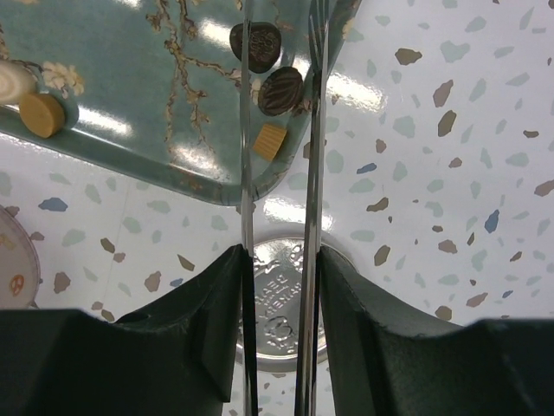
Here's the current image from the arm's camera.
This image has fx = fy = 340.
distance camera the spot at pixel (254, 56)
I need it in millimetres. 211
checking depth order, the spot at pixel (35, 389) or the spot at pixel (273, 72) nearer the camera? spot at pixel (35, 389)
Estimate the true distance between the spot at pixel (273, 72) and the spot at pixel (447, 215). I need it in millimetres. 186
